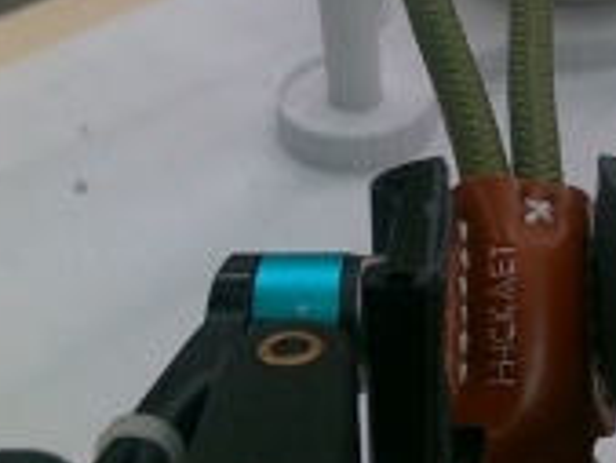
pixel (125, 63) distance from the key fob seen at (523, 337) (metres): 0.282
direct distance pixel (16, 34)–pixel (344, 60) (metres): 0.199
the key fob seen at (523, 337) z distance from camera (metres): 0.094
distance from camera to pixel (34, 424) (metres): 0.219
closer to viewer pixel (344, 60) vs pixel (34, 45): pixel (344, 60)
